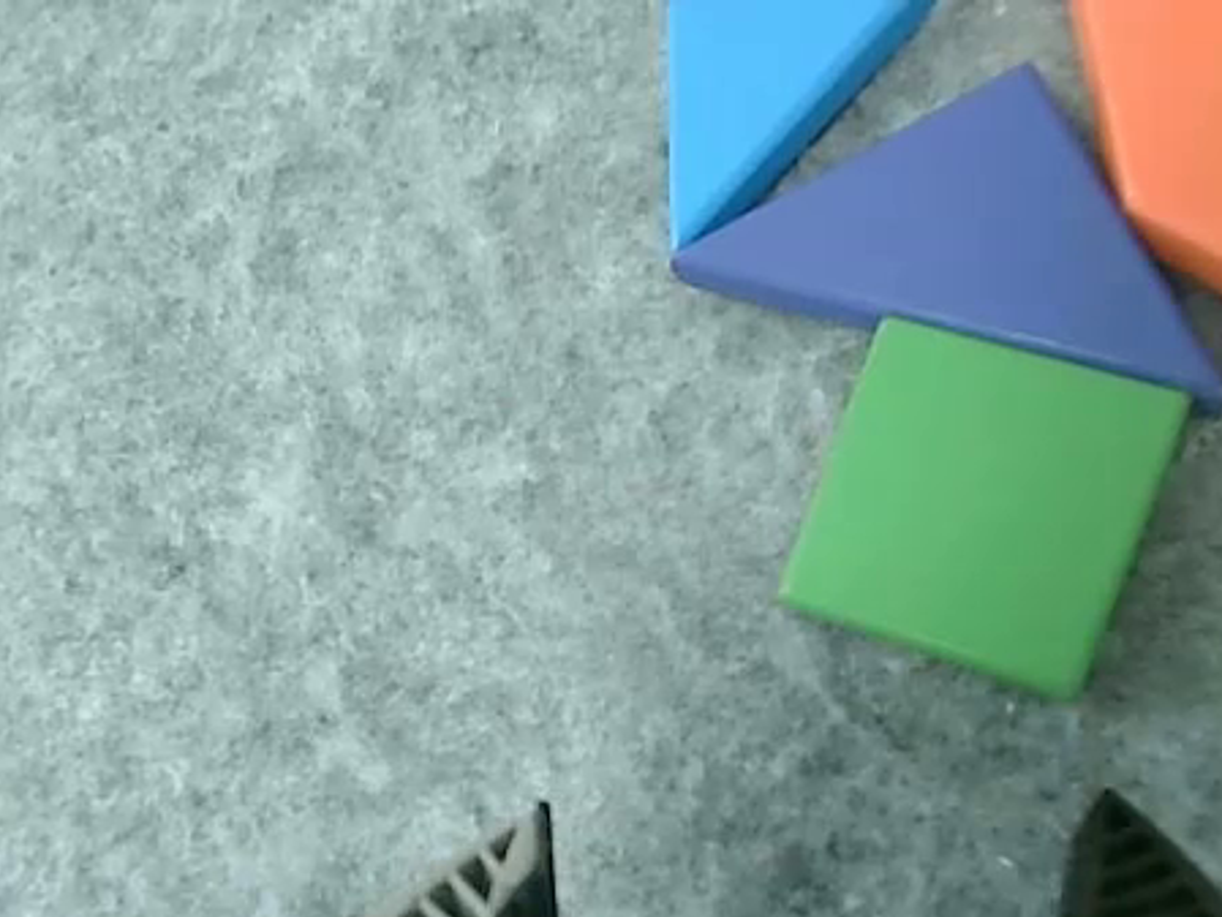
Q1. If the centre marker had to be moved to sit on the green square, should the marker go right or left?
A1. Right

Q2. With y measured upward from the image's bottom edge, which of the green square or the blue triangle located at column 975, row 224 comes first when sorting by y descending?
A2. The blue triangle

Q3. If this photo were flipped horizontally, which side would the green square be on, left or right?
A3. Left

